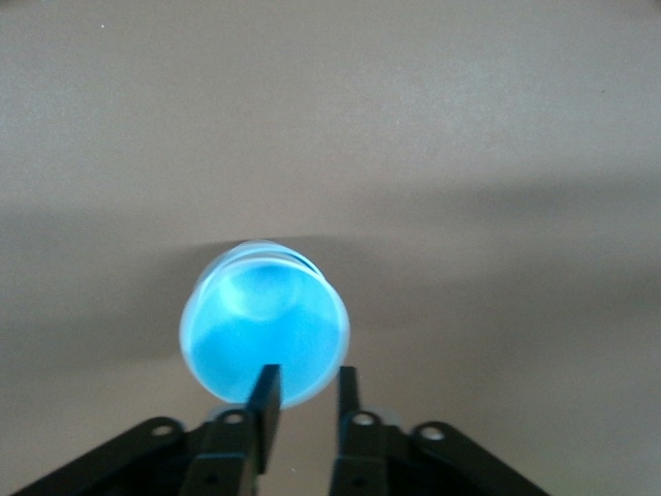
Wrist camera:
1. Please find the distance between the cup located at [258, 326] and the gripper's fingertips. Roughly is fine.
5 inches
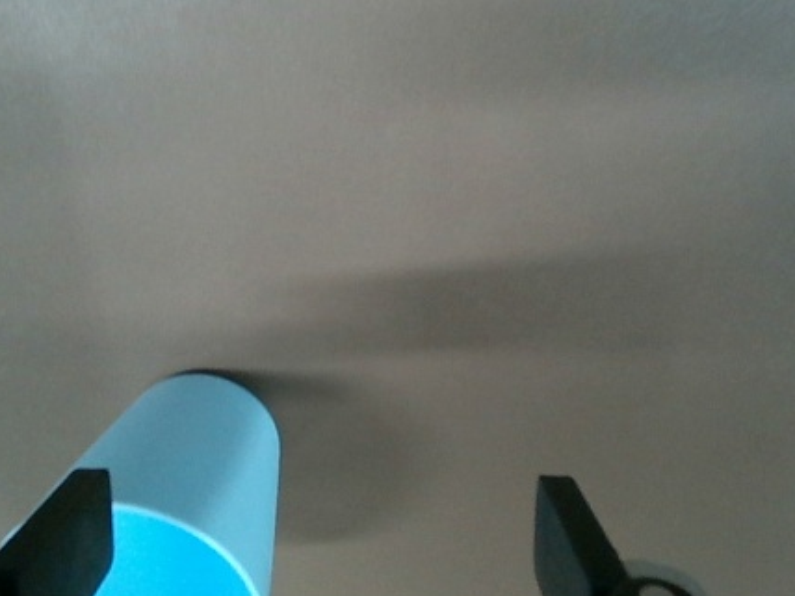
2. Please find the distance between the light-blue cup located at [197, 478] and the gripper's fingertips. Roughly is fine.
2 inches
